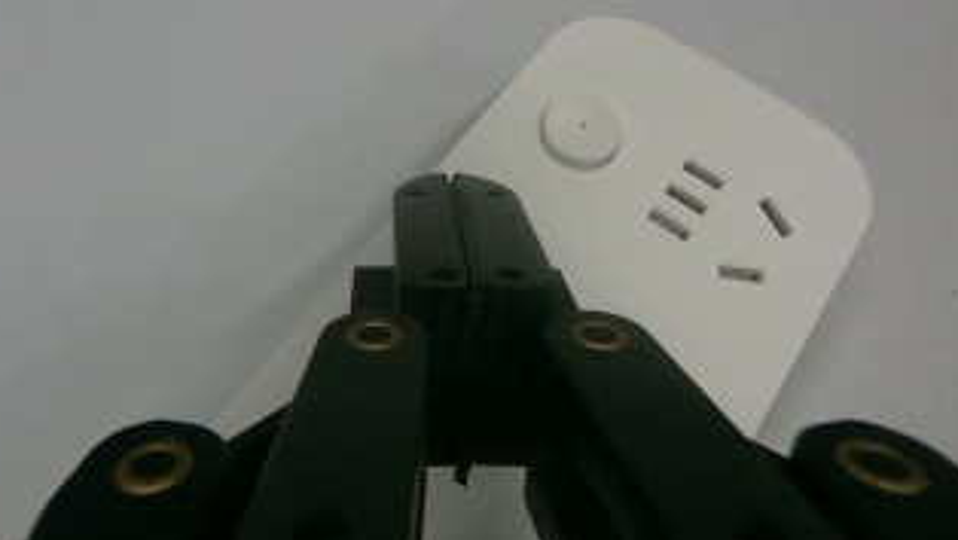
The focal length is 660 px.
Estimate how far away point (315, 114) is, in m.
0.159
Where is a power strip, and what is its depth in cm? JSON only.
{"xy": [691, 190], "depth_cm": 11.7}
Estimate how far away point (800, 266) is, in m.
0.112
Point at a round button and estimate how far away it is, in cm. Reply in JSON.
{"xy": [581, 120], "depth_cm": 12.0}
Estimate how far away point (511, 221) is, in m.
0.094
